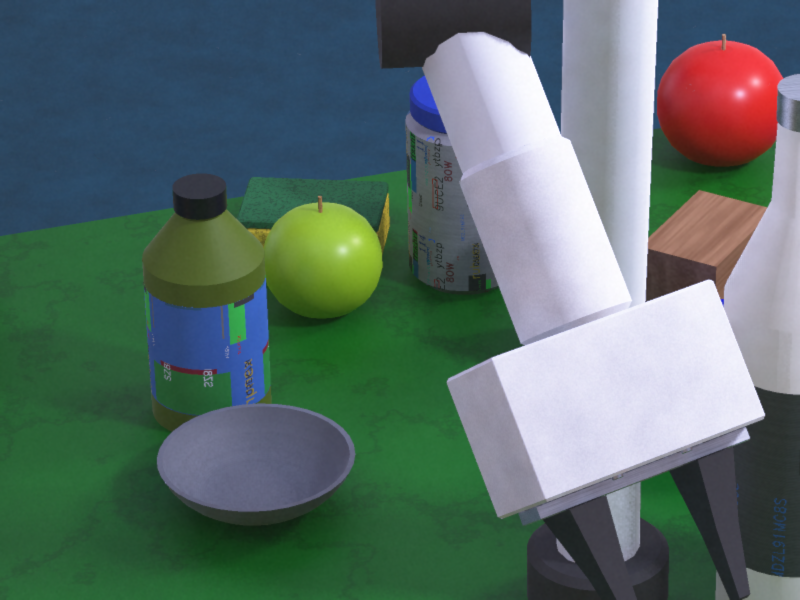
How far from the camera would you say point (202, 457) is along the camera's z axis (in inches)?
77.16

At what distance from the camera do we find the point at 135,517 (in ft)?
6.329

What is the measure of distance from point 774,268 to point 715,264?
33.3 cm

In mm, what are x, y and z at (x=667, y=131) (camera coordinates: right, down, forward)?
(171, -108, 2245)

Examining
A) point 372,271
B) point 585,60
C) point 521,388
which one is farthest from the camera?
point 372,271

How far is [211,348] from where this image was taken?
1967 millimetres

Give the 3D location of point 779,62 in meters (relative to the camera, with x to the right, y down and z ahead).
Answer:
(0.469, -0.294, 4.345)

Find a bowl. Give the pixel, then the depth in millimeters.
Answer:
[256, 462], 1966 millimeters

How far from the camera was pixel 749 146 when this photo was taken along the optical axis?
2.229 metres

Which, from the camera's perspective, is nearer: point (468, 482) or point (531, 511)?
point (531, 511)

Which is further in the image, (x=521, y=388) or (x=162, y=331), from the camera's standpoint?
(x=162, y=331)

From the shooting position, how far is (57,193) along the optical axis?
4.095 metres

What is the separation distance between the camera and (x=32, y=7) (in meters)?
4.529

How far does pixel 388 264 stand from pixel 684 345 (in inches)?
29.00

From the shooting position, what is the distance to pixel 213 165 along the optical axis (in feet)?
13.601

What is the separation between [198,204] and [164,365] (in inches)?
3.97

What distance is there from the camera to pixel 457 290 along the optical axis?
212.2 cm

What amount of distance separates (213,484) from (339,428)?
0.251 ft
